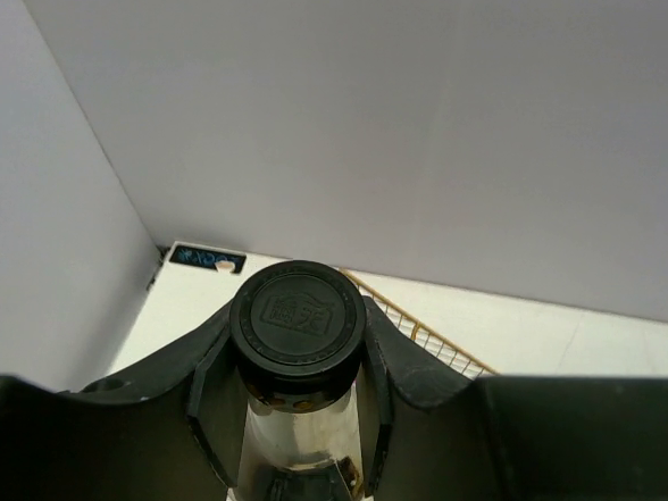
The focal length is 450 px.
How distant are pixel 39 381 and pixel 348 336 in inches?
20.25

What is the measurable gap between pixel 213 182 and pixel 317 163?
0.14 metres

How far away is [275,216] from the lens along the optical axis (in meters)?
0.57

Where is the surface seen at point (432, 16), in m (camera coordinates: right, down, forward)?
(0.074, -0.177, 0.339)

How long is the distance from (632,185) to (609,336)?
232 mm

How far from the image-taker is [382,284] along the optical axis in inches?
24.11

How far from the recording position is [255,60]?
1.304ft

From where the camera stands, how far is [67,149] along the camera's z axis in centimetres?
46.9

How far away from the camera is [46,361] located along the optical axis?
488mm

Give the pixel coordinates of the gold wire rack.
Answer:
[420, 334]

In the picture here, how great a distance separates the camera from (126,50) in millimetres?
413

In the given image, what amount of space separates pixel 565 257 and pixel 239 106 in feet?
1.31

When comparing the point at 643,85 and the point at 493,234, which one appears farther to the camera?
the point at 493,234

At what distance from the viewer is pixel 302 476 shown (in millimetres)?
144

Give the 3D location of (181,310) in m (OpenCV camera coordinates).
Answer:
(-0.204, 0.080, 0.589)

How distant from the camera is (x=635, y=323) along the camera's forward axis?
1.897 feet

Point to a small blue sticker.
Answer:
(202, 258)

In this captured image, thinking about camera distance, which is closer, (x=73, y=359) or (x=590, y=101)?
(x=590, y=101)

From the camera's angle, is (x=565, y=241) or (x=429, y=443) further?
(x=565, y=241)

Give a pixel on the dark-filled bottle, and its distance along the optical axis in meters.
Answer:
(301, 425), 0.120 meters
